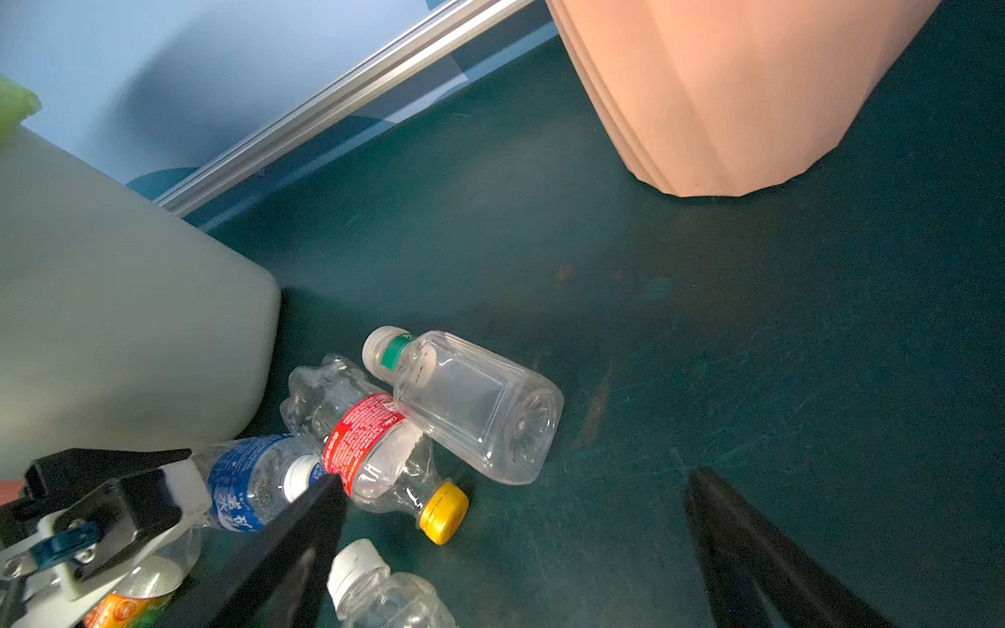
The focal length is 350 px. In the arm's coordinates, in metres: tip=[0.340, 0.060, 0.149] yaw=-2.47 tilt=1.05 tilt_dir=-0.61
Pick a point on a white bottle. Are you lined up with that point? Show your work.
White bottle: pixel (479, 402)
Where the gripper would land, going straight down: (605, 496)
Gap right in the picture ≈ -0.050 m
Gap up in the picture ≈ 0.043 m
Picture right, in the arm's axes = (cos(yaw), sin(yaw)) = (cos(-2.47), sin(-2.47)) = (-0.783, -0.622)
Picture up, in the arm's axes = (-sin(yaw), cos(yaw)) = (0.622, -0.783)
Move = gap right × picture right + gap up × picture up = -0.050 × (-0.783, -0.622) + 0.043 × (0.622, -0.783) = (0.066, -0.003) m
Target = tip + move = (0.340, 0.060) + (0.066, -0.003) = (0.406, 0.057) m
Length of the move = √(0.066² + (-0.003)²) = 0.066 m
Lined up (within 0.02 m)? 0.066 ≥ 0.02, so no
